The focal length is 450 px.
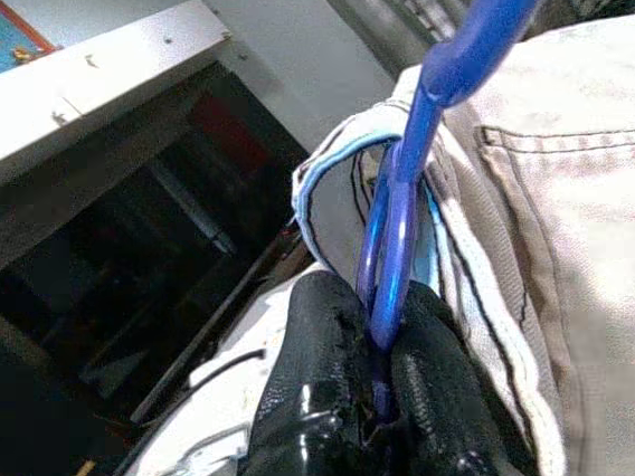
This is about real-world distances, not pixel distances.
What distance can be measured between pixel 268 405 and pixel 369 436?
1.5 cm

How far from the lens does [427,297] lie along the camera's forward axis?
0.085 m

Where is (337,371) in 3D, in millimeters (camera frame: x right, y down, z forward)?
(3, 19, 63)

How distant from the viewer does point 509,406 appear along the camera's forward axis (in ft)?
0.240

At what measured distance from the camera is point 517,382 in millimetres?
75

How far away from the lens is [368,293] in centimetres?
8.6

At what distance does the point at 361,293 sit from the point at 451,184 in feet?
0.110

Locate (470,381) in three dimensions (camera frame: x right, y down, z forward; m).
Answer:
(0.022, 0.021, 0.065)

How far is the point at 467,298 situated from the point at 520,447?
0.027 meters

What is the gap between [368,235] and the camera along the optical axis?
0.294 ft

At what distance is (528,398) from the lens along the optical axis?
72 millimetres

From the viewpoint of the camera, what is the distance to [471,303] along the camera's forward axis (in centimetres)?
8.5

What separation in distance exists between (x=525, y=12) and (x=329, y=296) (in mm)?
49

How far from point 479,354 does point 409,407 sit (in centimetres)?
2.4

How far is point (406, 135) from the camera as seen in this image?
0.069 meters

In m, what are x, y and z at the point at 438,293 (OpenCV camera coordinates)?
(0.024, 0.011, 0.090)

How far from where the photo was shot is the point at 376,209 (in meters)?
0.088
